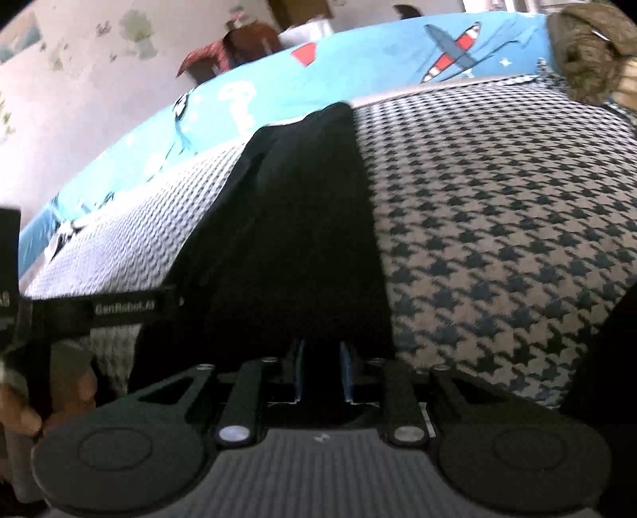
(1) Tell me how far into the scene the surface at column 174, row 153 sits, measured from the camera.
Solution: Approx. 25 in
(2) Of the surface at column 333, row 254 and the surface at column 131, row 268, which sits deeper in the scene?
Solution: The surface at column 131, row 268
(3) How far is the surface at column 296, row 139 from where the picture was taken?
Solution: Approx. 15 in
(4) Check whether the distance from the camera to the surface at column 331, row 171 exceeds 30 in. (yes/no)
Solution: No
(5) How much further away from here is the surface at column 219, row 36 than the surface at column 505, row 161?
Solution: Approx. 62 in
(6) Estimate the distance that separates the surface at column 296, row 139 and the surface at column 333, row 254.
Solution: Approx. 10 in
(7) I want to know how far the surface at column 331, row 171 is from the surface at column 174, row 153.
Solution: Approx. 21 in
